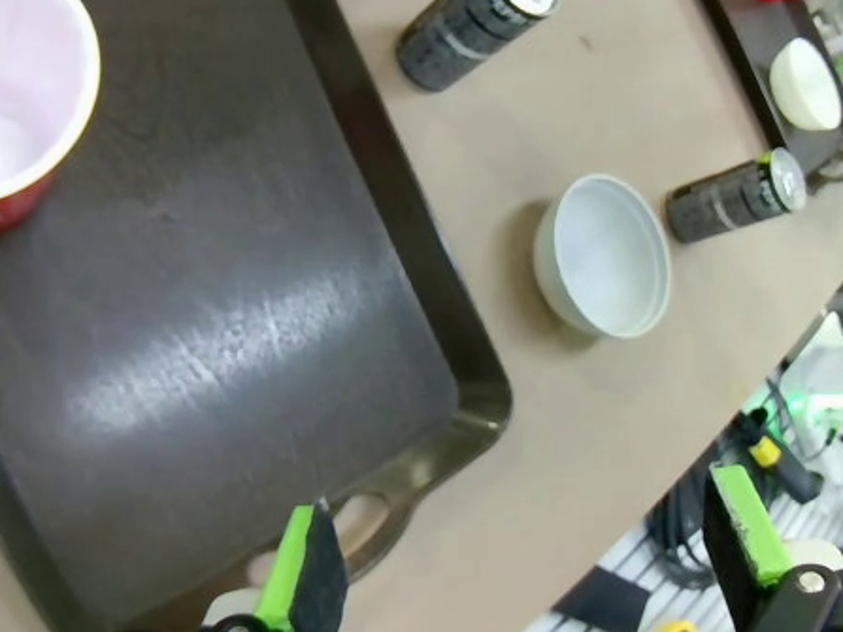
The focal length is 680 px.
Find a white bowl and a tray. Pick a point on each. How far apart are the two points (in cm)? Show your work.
White bowl: at (604, 270), depth ≈ 50.2 cm
Tray: at (227, 332), depth ≈ 32.7 cm
Gap in the image plane ≈ 21.9 cm
Depth gap = 50.2 − 32.7 = 17.5 cm
Distance = √(gap in the image plane² + depth gap²) = √(21.9² + 17.5²) = 28.0 cm
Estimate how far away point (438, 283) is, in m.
0.40
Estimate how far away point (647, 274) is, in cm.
49.4
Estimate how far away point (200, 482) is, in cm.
29.9
